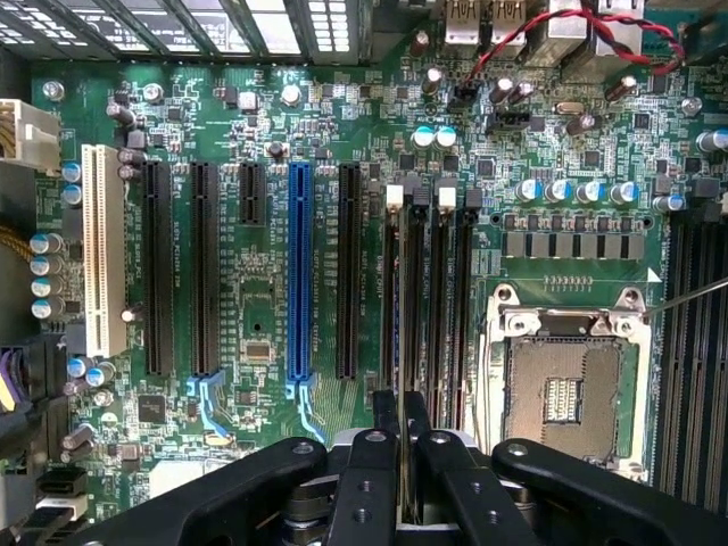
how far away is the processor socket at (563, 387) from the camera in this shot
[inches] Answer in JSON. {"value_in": 7.7}
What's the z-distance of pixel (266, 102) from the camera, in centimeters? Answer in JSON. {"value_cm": 18.9}
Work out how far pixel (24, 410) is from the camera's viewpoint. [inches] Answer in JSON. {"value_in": 5.7}
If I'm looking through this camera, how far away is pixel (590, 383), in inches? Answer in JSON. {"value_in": 7.7}
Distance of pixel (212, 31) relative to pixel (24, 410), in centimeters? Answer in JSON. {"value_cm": 14.8}
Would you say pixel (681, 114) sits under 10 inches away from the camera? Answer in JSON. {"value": true}
